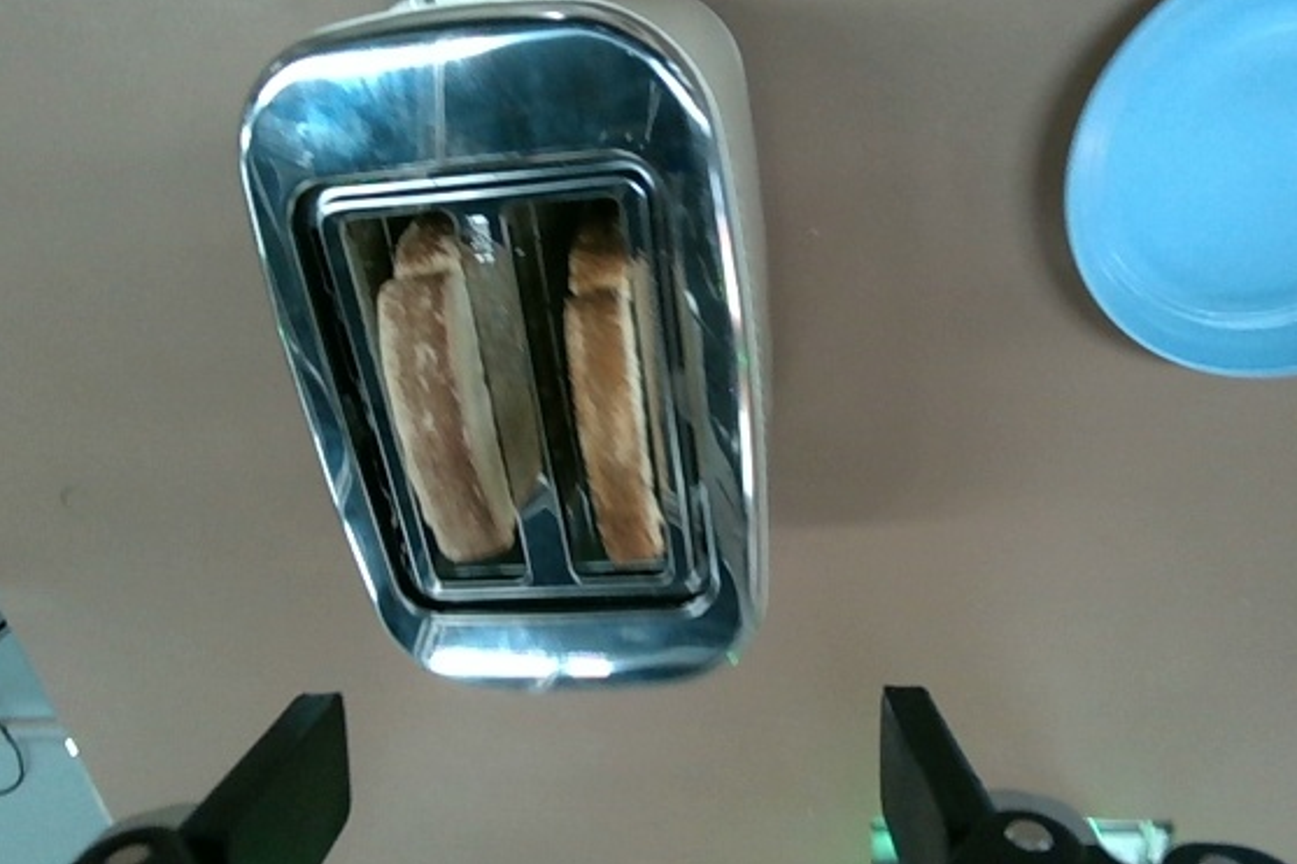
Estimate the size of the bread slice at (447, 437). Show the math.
Physical size ≈ 10.4 cm
Edges: (405, 232), (473, 561)
Size in the image = √((473 - 405)² + (561 - 232)²) = 336 px
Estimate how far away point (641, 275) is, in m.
0.276
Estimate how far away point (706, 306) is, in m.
0.280
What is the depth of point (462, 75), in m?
0.254
